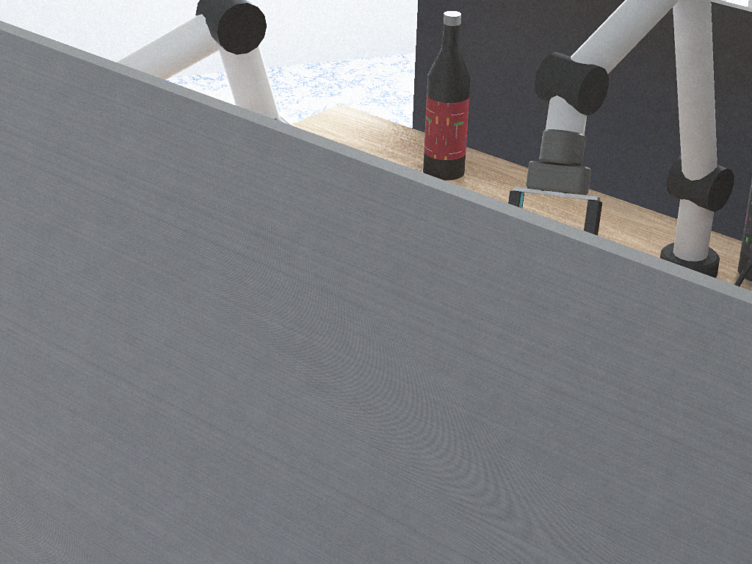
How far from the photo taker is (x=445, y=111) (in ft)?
9.276

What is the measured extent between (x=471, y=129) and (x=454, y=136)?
49.6cm

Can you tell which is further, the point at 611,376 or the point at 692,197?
the point at 692,197

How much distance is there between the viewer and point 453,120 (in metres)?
2.836

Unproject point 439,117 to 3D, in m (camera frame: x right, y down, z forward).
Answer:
(0.113, -0.291, 2.836)

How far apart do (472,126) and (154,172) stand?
65.35 inches

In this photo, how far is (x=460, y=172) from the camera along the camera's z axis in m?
2.899

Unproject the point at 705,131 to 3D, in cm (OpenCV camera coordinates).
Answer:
(50.1, -22.9, 243.0)

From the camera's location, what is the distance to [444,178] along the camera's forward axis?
2888 mm

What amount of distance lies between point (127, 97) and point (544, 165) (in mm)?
747

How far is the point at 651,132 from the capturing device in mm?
3056

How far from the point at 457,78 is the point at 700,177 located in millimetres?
521

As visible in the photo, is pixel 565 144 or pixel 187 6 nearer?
pixel 565 144

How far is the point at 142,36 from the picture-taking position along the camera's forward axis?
5.741 m

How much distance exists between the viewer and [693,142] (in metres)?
2.445

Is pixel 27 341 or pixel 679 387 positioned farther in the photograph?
pixel 27 341

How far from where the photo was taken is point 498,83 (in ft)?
10.673
